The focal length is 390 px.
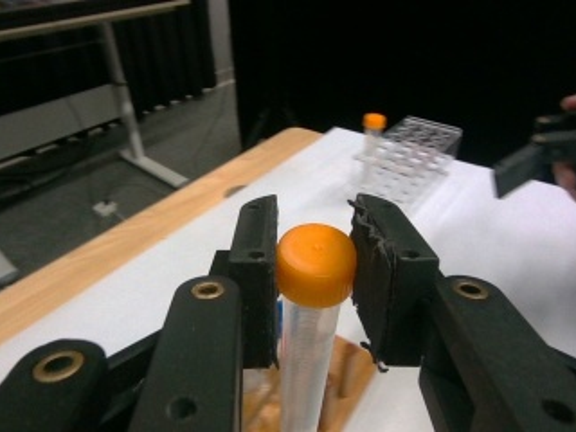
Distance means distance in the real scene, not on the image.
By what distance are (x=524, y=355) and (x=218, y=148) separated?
2054mm

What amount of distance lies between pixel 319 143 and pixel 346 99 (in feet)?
2.217

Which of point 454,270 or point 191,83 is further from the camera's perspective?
point 191,83

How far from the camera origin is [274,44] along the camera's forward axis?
140.3 centimetres

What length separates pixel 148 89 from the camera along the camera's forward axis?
2316 millimetres

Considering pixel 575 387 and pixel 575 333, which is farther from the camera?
pixel 575 333

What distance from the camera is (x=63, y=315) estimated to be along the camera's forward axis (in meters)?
0.375

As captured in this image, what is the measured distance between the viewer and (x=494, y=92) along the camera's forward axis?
2.937 feet

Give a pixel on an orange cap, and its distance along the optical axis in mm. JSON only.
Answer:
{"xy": [315, 265], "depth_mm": 86}

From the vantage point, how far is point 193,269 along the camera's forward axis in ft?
1.407

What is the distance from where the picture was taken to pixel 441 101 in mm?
1006

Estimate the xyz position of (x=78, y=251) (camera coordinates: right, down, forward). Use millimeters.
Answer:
(-265, 44, 483)

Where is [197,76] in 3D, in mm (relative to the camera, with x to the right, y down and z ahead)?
(-601, -921, 2550)

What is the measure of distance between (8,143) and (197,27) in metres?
1.400

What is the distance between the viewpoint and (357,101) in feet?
4.114

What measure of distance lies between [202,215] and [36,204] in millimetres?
1481

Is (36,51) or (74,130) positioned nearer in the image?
(74,130)

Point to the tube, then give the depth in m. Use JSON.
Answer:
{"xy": [306, 351], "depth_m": 0.105}

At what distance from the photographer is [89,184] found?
1.755 meters
